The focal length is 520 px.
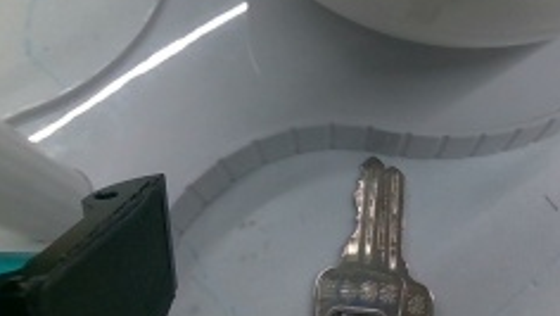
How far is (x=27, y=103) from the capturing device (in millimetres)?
165

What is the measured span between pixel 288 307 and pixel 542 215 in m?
0.08

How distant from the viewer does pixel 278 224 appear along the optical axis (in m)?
0.15

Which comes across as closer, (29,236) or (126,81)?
(29,236)

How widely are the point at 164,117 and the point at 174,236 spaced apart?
3.2 cm

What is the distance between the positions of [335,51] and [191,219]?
62mm

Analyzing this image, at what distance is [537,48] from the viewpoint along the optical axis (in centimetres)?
14.1

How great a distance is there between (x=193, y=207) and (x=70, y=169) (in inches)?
1.26

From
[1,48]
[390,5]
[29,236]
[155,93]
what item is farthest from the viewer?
[1,48]

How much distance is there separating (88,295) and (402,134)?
0.09m

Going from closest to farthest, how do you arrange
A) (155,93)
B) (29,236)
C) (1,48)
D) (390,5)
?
1. (390,5)
2. (29,236)
3. (155,93)
4. (1,48)

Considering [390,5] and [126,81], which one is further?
[126,81]

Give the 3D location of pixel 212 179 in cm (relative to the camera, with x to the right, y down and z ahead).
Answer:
(-1.8, 0.6, 14.3)

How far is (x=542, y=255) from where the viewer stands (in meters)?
0.14

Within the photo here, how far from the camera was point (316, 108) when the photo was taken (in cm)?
14.2

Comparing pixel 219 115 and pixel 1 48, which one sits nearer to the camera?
pixel 219 115

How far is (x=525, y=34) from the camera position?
106mm

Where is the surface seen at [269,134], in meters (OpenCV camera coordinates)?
(-0.002, -0.006, 0.141)

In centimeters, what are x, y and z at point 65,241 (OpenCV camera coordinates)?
(-2.8, 1.1, 7.3)

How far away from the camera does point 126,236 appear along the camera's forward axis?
8.0 cm

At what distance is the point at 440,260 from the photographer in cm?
13.8

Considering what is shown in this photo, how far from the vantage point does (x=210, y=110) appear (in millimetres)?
145

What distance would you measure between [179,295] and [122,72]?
6.4cm
